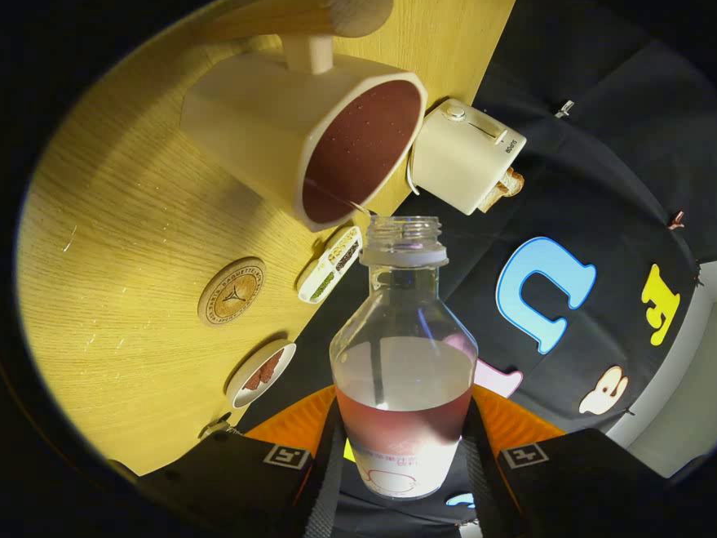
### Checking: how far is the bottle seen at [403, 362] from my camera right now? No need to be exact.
86 mm, roughly.

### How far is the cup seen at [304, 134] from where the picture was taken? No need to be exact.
52 mm, roughly.

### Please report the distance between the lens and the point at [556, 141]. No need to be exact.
Maybe 653 mm.

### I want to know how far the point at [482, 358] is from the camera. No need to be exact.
638 mm, roughly.

